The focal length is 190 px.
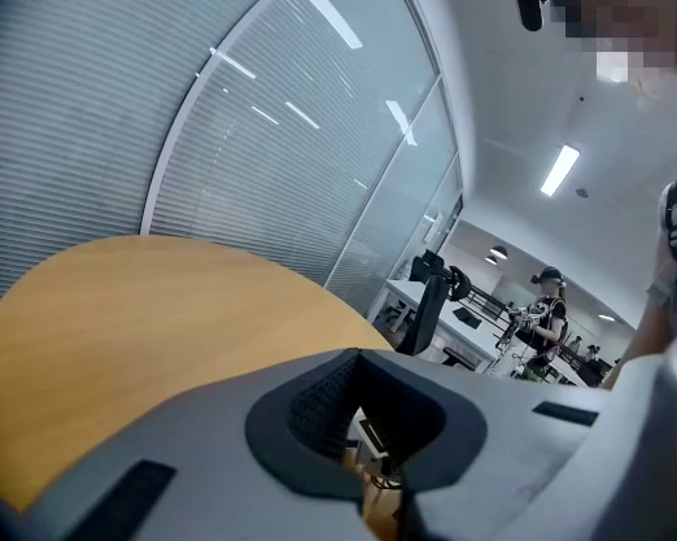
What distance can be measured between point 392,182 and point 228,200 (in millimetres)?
1083

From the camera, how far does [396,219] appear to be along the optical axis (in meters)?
1.65

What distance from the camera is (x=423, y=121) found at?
1.13 meters

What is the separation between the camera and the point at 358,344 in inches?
23.05

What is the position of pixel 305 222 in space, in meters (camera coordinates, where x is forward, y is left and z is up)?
(1.023, 0.179, 0.254)

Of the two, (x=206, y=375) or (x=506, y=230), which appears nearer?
(x=206, y=375)

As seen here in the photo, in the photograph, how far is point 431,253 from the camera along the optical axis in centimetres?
227.1

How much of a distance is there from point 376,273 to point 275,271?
1.36 m

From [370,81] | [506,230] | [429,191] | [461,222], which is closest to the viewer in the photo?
[370,81]

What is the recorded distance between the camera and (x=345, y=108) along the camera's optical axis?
0.75 meters

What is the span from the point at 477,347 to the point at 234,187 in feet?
5.31

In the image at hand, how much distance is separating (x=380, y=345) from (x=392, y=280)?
1028mm

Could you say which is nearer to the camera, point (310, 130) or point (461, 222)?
point (310, 130)

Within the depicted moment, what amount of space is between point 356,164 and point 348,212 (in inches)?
11.89

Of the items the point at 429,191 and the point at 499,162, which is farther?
the point at 499,162

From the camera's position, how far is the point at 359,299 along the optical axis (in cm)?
205.4

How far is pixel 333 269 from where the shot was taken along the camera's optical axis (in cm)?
140.4

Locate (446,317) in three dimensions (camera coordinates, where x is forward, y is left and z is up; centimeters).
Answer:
(137.6, -83.2, -37.7)

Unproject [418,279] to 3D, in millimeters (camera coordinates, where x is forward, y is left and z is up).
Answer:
(2353, -1004, -125)

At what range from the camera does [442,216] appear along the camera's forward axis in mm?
2554

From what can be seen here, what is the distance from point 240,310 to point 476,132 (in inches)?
123.00

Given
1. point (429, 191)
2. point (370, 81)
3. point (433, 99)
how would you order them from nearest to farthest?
point (370, 81) → point (433, 99) → point (429, 191)

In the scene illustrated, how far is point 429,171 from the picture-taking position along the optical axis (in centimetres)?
160.3
